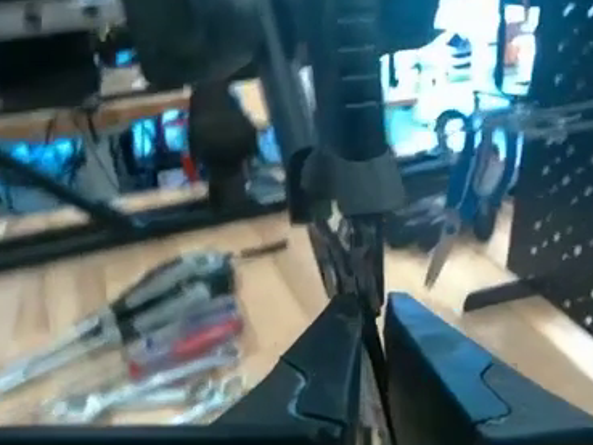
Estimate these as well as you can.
Input: Compute the depth of the surface at (216, 344) in camera coordinates. (Unit: metres)
Output: Approximately 0.465 m.
Input: please estimate depth for the surface at (208, 137)
(Unit: metres)
Output: Approximately 0.653 m.
Input: I'd like the distance from the camera to the surface at (375, 150). (Unit: metres)
Output: Approximately 0.104 m.
Input: please estimate depth for the surface at (225, 363)
(Unit: metres)
Output: Approximately 0.452 m.
